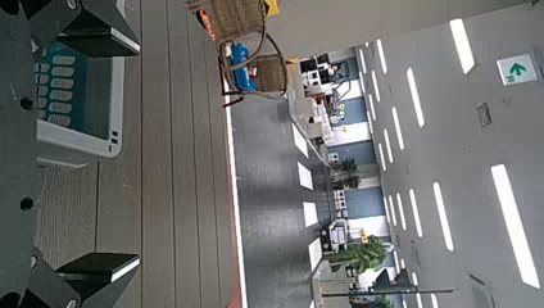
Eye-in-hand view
Of the point at (60, 81) and the point at (266, 76), which has the smaller depth?
Answer: the point at (60, 81)
Estimate the real-world distance between the point at (238, 208) and the point at (98, 146).
Answer: roughly 98.6 inches
Is it the point at (98, 146) or the point at (84, 80) that's farther from the camera?
Answer: the point at (84, 80)
How far apart are the point at (60, 81) and the point at (103, 121) in real space, point to point?
Answer: roughly 3.0 inches
Who's closer to the camera, the point at (238, 208) or the point at (41, 77)?
Answer: the point at (41, 77)
From where this photo was taken, how far away is the point at (103, 121)?
Answer: roughly 10.7 inches
